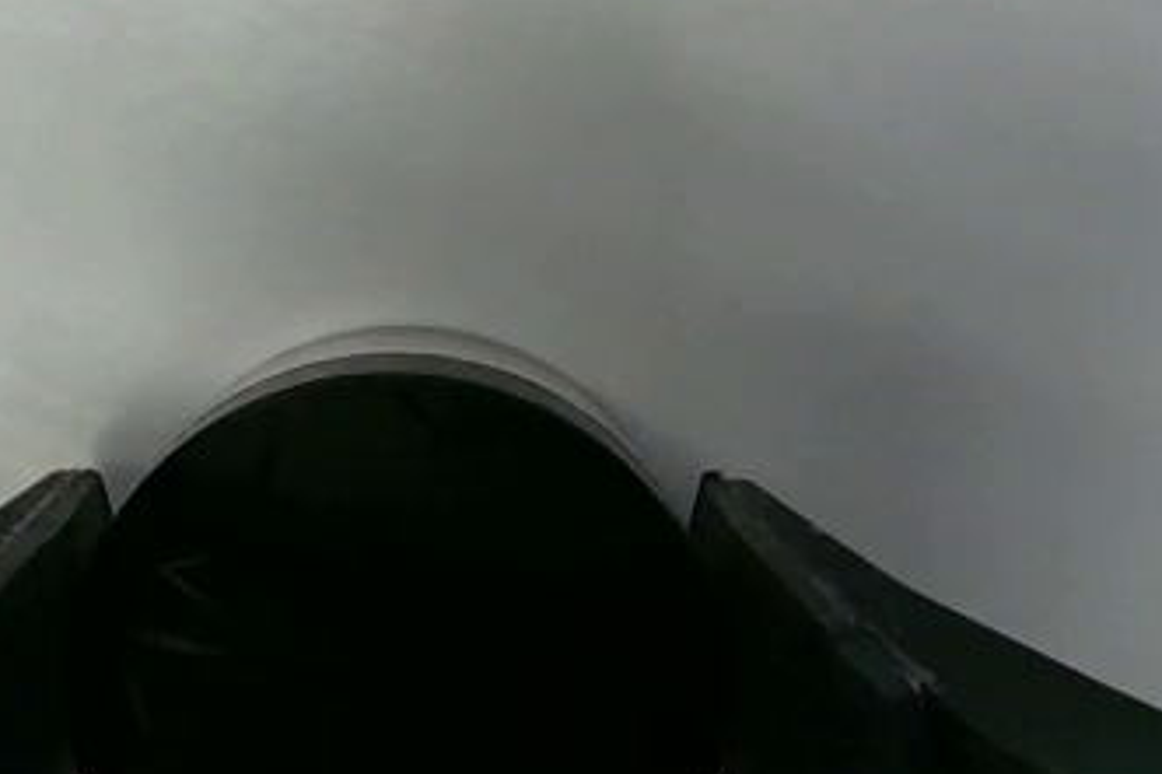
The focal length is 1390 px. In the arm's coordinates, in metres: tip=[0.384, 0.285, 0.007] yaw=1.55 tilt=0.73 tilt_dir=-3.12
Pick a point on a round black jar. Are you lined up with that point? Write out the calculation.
Round black jar: pixel (407, 688)
Going straight down, the gripper lands at: (394, 506)
Offset right in the image ≈ 0.003 m
Offset up in the image ≈ -0.009 m
Image right, in the arm's axes = (cos(yaw), sin(yaw)) = (cos(1.55), sin(1.55)) = (0.021, 1.000)
Image up, in the arm's axes = (-sin(yaw), cos(yaw)) = (-1.000, 0.021)
Move = offset right × image right + offset up × image up = 0.003 × (0.021, 1.000) + (-0.009) × (-1.000, 0.021) = (0.009, 0.003) m
Goal = tip + move = (0.384, 0.285) + (0.009, 0.003) = (0.393, 0.288) m
Distance to move = √(0.009² + 0.003²) = 0.009 m
Lined up (within 0.02 m)? 0.009 < 0.02, so yes
